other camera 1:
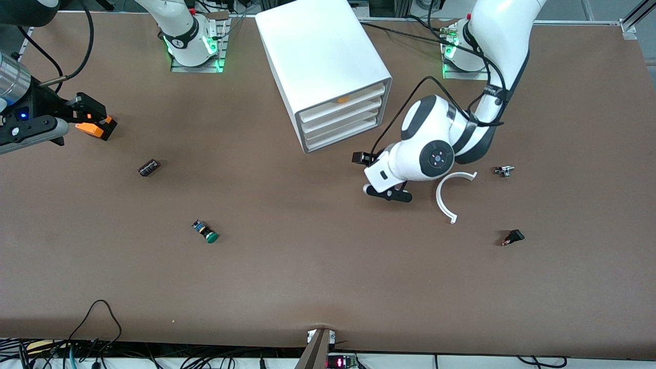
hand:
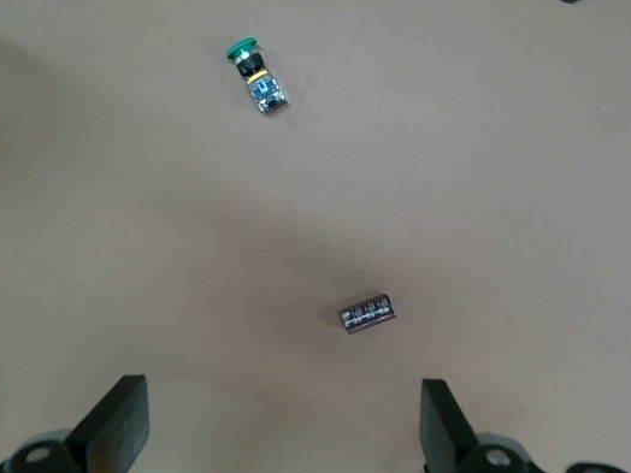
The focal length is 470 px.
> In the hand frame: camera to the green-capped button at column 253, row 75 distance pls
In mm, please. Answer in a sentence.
The image puts the green-capped button at column 253, row 75 at a depth of 505 mm.
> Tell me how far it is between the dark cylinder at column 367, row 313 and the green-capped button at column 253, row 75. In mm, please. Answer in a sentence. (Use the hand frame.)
In the real scene, the dark cylinder at column 367, row 313 and the green-capped button at column 253, row 75 are separated by 303 mm, point to point.
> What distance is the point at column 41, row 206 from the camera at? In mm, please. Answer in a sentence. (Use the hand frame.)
The image puts the point at column 41, row 206 at a depth of 568 mm.
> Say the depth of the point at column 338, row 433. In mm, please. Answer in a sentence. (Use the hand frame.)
The distance between the lens and the point at column 338, row 433 is 613 mm.
